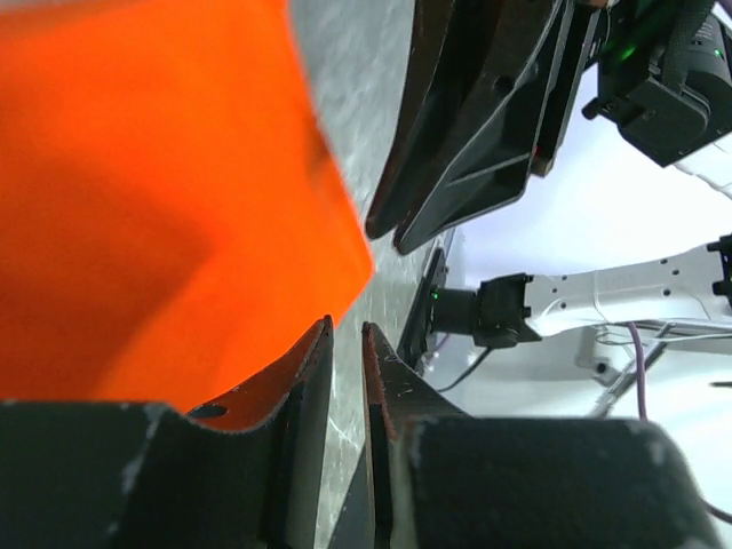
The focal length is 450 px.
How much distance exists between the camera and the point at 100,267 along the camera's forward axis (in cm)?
15.4

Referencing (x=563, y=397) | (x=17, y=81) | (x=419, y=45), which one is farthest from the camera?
(x=563, y=397)

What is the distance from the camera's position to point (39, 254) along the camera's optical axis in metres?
0.14

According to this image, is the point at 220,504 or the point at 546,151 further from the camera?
the point at 546,151

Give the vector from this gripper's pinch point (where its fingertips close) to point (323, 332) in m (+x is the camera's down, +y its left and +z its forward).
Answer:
(-0.002, 0.006, -0.019)

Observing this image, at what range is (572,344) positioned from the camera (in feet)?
3.49

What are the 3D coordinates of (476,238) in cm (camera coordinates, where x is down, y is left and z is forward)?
(-7.8, -22.3, 89.2)

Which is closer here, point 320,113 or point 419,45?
point 419,45

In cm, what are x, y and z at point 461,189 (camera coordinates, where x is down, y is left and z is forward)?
(-4.1, -4.5, 20.8)

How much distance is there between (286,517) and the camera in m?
0.07

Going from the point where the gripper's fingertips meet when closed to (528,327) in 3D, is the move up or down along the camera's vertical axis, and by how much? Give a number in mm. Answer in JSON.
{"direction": "down", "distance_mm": 43}

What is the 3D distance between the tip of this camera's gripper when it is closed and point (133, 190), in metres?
0.09

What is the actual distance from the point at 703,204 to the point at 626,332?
33.6cm

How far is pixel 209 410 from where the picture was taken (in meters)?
0.07

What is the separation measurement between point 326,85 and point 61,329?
24.2 centimetres

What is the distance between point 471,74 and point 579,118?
574 millimetres

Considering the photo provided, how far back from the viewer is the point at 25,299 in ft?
0.44

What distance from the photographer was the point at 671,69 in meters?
0.24

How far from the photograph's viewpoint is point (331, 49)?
318 mm

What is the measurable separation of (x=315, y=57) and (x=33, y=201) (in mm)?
218

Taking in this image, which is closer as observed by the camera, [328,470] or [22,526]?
[22,526]

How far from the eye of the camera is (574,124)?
68.3 centimetres

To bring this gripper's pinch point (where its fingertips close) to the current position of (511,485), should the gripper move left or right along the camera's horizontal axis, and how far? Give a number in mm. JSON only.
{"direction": "right", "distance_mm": 16}

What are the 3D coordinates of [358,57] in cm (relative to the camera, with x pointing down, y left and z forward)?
(-17.9, 0.5, 36.4)

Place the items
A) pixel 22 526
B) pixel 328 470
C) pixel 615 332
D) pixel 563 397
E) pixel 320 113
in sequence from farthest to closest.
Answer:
pixel 563 397 → pixel 615 332 → pixel 328 470 → pixel 320 113 → pixel 22 526

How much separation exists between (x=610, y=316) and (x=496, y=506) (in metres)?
0.52

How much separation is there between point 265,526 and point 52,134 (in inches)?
5.26
